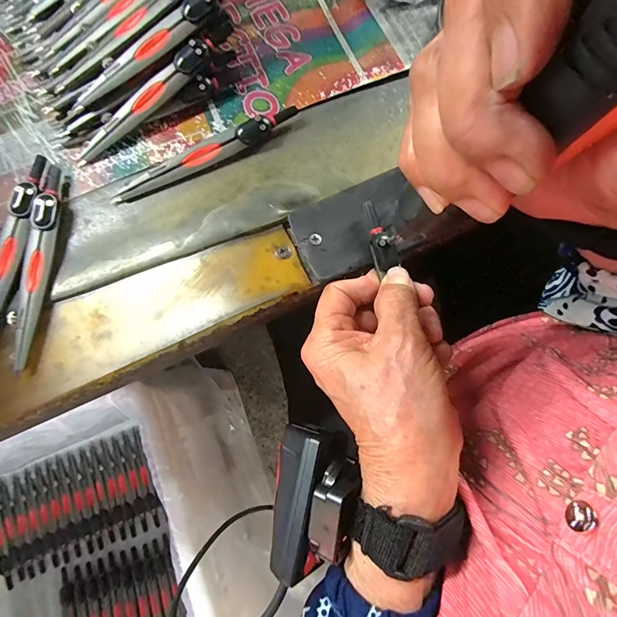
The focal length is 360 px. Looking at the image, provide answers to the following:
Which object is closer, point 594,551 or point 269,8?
point 594,551

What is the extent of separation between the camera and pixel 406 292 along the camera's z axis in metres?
0.186

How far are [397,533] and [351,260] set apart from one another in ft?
0.461

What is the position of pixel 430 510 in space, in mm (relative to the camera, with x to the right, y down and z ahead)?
(51, 84, 151)

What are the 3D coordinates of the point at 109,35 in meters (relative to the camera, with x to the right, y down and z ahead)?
(-0.125, -0.171, 0.227)

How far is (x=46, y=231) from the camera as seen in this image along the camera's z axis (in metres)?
0.222

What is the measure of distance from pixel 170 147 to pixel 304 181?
93 mm

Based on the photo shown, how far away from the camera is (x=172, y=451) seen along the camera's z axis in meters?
0.334

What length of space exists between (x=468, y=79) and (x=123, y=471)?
57.4cm

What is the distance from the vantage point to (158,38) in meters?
0.223

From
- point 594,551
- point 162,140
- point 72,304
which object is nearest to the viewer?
point 594,551

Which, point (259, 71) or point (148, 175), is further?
point (259, 71)

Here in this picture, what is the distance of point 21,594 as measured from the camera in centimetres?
46.5

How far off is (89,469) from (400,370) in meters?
0.511

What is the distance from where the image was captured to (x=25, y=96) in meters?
0.251

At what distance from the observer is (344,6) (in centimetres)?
26.7

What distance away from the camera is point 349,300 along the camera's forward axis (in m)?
0.207

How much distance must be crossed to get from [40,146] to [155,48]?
10.1cm

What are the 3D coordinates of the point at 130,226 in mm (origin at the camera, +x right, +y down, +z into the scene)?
(-113, -52, 231)

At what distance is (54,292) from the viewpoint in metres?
0.220

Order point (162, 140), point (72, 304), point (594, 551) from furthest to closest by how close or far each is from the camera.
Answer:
1. point (162, 140)
2. point (72, 304)
3. point (594, 551)

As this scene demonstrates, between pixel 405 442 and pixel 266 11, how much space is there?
304 millimetres

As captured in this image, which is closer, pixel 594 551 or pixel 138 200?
pixel 594 551
